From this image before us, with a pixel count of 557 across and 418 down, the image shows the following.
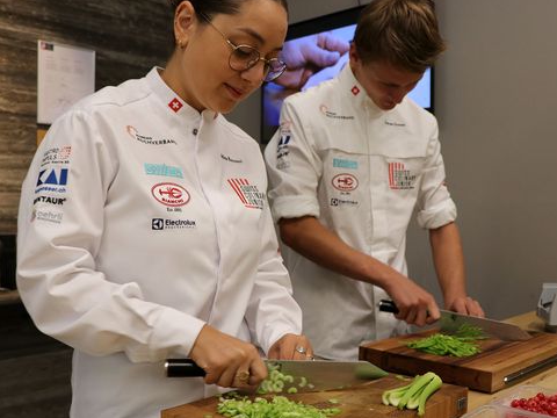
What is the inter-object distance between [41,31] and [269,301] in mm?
2317

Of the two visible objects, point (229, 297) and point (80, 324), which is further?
point (229, 297)

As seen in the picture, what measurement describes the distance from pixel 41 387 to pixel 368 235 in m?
1.86

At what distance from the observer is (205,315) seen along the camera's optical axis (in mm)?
1216

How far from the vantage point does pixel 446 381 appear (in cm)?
143

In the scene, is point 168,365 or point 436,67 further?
point 436,67

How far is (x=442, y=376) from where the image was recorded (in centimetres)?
144

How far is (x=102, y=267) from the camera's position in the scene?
111 centimetres

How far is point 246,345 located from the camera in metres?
1.08

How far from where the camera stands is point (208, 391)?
4.01 feet

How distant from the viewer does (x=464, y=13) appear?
8.90 ft

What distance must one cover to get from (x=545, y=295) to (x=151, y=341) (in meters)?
1.50

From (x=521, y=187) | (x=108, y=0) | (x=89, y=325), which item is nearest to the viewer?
(x=89, y=325)

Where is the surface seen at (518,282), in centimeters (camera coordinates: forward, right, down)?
(259, 97, 30)

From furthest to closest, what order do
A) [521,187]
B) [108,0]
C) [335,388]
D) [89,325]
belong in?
1. [108,0]
2. [521,187]
3. [335,388]
4. [89,325]

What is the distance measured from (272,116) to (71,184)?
2684mm

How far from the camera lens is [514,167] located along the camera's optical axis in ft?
8.48

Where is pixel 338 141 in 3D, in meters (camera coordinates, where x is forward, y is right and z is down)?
(1.85, 0.17, -0.20)

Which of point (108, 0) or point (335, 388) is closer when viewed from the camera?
point (335, 388)

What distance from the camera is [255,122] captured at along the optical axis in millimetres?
3822

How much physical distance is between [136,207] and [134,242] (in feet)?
0.20

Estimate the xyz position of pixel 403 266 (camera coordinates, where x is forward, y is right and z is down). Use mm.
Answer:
(1959, 381, 176)

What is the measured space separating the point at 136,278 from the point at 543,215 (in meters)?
1.89
